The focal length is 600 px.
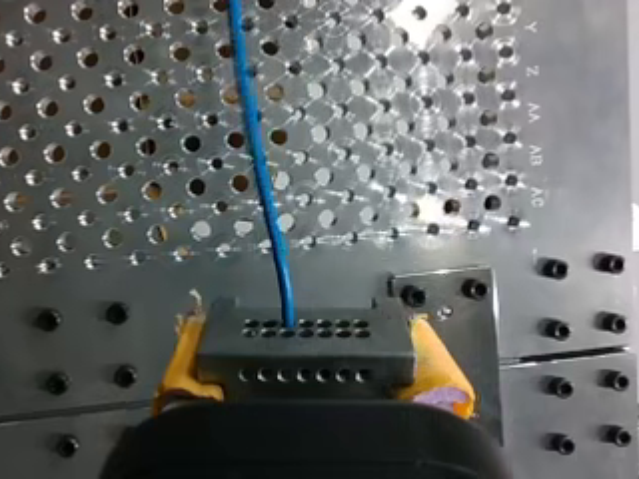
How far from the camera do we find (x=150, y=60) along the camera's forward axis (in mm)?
267

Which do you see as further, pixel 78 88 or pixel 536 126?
pixel 536 126

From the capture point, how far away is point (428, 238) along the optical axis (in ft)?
0.959

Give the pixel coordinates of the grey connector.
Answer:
[306, 346]

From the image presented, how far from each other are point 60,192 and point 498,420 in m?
0.235

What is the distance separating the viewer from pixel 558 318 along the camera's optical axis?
1.001 ft

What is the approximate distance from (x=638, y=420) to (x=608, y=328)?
5.2 centimetres

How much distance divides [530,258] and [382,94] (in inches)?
4.25

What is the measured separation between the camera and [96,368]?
27.6 centimetres

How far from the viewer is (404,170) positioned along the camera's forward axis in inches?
11.41

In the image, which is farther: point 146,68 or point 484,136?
point 484,136

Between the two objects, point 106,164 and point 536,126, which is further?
point 536,126

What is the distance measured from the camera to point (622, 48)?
298 mm

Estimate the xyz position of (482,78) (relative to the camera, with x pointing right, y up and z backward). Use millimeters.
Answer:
(77, 76, -293)

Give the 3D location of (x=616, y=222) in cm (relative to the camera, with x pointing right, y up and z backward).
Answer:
(14.6, 0.8, -30.5)

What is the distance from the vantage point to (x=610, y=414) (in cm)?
31.3

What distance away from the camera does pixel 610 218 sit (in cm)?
30.4

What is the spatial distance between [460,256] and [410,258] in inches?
0.98

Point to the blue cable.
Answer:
[264, 180]
